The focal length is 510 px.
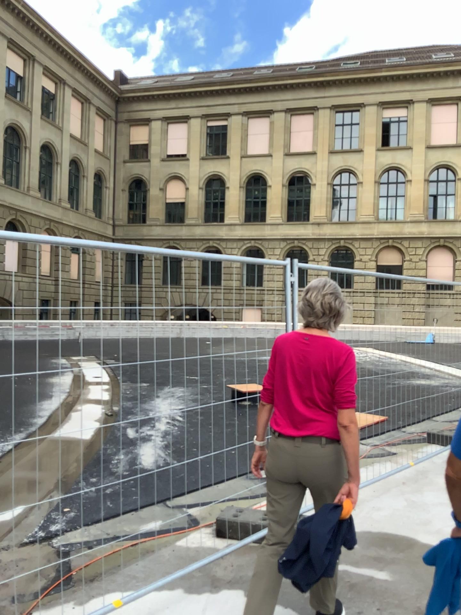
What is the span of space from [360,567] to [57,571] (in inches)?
74.4

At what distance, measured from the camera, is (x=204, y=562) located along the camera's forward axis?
3.22 meters

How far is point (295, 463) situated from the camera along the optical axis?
2.33 metres

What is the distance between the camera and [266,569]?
230cm

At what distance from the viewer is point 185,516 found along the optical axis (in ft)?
12.9

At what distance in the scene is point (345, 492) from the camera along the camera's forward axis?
7.40ft

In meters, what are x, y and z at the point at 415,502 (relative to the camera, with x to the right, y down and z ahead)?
(1.52, 1.62, 4.19)

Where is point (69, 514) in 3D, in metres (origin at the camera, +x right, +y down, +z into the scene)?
(-1.22, 1.57, 3.82)

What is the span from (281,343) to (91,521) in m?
2.41

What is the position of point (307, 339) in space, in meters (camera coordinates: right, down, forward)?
(0.36, 0.16, 2.39)

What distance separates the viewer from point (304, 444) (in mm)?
2322

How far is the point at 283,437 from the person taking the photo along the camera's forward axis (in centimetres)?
238

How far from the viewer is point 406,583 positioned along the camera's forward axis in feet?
9.84

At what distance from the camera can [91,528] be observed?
3.74 meters
